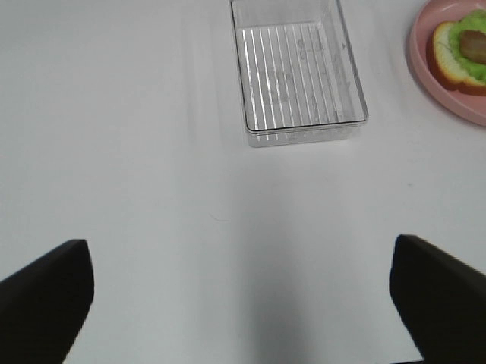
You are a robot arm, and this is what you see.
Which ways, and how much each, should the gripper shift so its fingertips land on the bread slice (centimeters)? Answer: 25.4 to the right, 1.4 up, 34.7 forward
